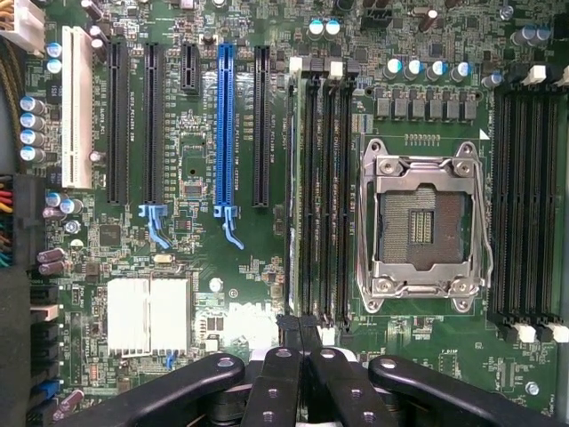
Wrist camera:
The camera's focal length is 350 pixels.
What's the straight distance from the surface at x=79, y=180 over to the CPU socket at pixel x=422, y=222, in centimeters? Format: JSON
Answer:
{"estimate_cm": 19.5}
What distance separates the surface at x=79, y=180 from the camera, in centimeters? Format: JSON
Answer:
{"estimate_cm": 18.8}
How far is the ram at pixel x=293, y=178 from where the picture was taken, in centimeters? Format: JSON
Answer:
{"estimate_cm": 20.4}
